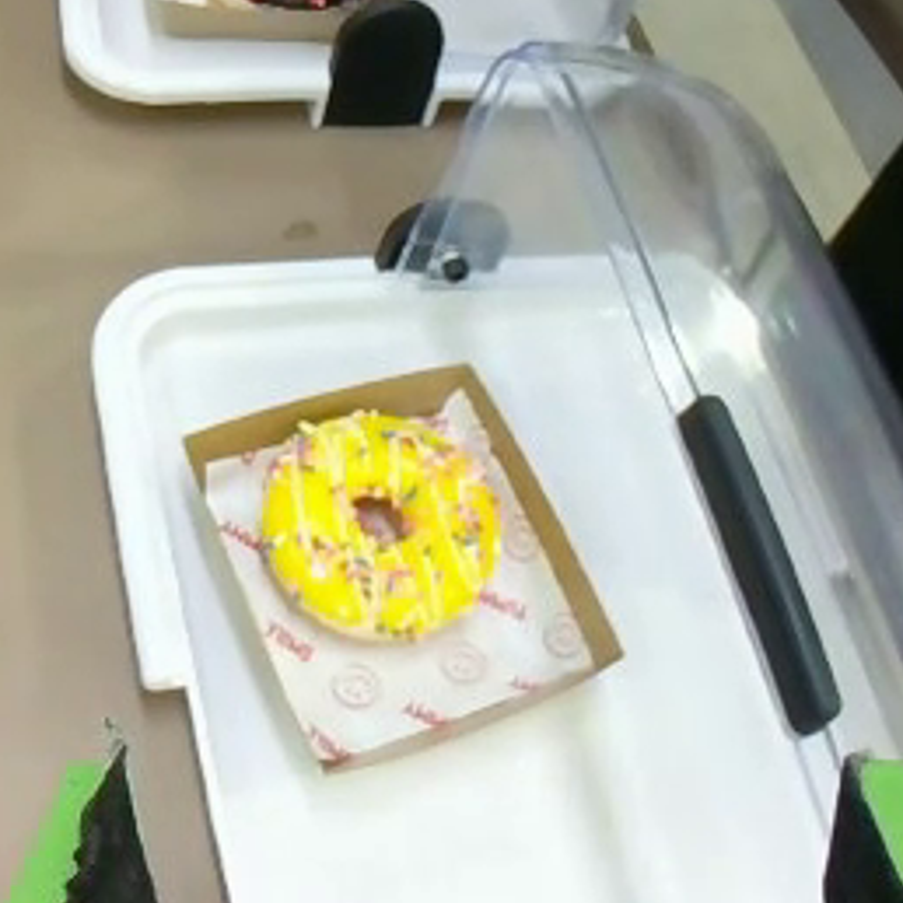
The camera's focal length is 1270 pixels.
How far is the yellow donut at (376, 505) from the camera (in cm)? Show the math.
Actual size ≈ 9.0 cm
Edges: (264, 526), (495, 526)
Size in the image = 495 - 264 = 231 px
Depth = focal length * actual size / size in the image = 1270 * 9.0 / 231 = 49.5 cm
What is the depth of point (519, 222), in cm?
53.5
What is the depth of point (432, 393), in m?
0.525
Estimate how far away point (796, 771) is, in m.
0.505
